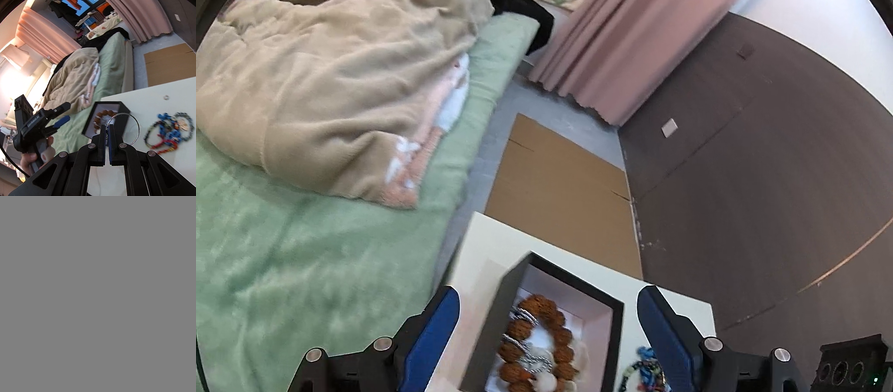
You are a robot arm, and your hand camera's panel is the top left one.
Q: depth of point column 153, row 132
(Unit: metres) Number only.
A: 0.178
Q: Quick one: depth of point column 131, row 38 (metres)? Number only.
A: 1.242
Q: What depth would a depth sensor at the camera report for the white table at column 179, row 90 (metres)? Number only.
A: 0.173
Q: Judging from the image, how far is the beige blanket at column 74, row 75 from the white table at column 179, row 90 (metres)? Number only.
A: 0.591
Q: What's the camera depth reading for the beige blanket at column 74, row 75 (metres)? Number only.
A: 0.610
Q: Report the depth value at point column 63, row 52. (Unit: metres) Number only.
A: 1.851
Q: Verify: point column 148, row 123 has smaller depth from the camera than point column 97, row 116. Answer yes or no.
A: Yes
